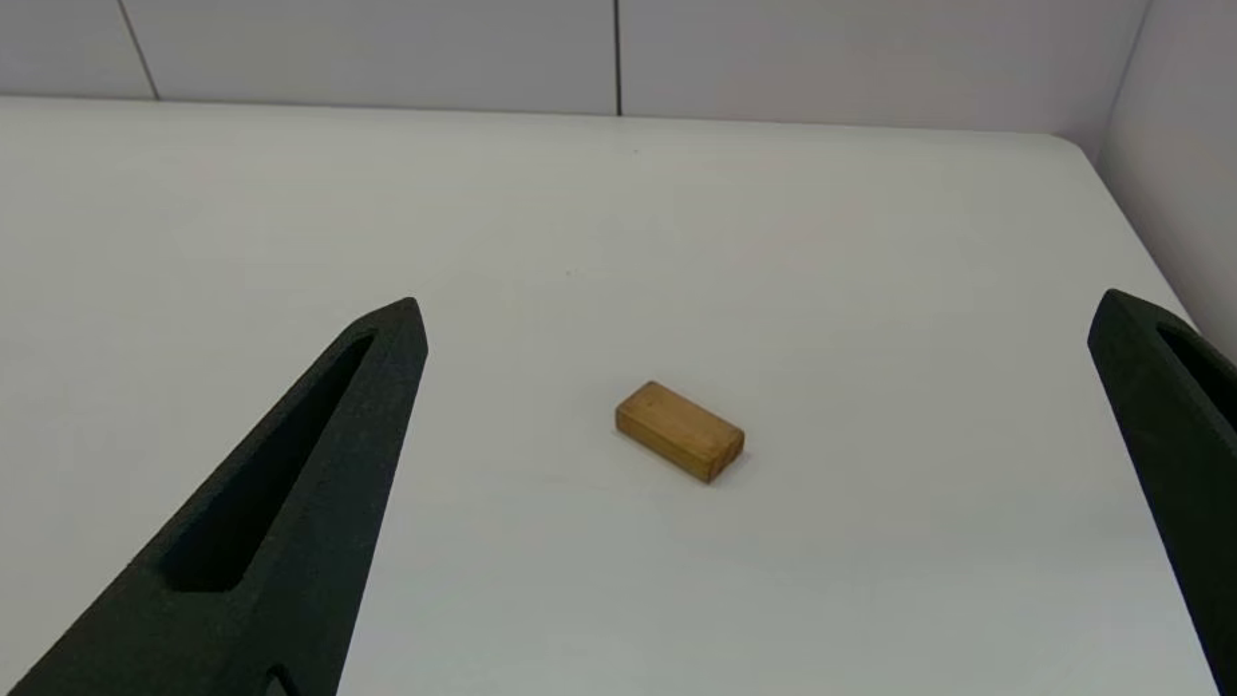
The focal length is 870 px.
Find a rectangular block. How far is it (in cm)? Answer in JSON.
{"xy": [664, 422], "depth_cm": 43.0}
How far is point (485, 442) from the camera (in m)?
0.437
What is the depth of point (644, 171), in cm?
65.5
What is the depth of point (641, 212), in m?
0.610
